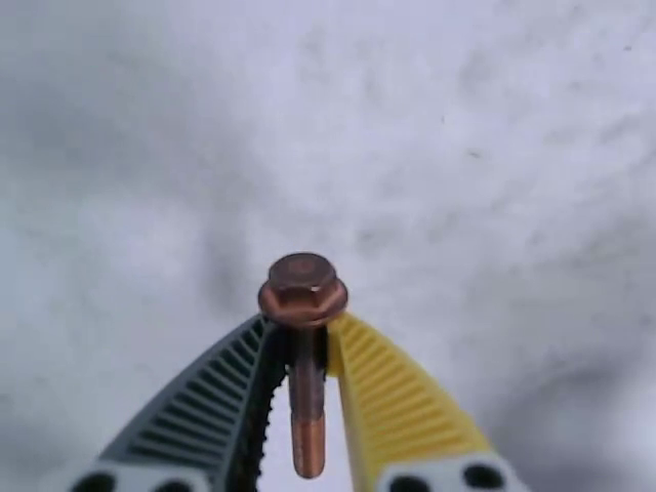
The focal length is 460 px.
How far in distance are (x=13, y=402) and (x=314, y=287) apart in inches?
6.97

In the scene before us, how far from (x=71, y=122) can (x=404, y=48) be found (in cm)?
9.8

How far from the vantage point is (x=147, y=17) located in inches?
4.74

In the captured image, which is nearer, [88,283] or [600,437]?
[88,283]

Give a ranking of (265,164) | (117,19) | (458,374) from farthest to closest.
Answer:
1. (458,374)
2. (265,164)
3. (117,19)

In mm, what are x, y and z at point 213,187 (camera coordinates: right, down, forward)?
(-37, -19, 147)

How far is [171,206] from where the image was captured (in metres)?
0.15

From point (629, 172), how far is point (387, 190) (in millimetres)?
73

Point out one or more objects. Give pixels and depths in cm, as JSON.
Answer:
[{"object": "table", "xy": [461, 154], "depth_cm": 13.9}]

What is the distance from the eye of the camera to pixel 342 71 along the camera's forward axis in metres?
0.13

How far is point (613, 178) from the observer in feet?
0.47

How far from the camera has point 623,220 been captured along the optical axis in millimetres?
151

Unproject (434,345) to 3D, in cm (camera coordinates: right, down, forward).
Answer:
(4.1, 3.9, 18.3)

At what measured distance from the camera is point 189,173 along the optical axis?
144 millimetres

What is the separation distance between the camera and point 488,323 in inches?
6.92

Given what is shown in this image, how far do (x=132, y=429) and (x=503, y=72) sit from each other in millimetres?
123

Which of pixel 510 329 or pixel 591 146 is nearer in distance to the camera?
pixel 591 146

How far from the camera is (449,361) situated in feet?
0.61
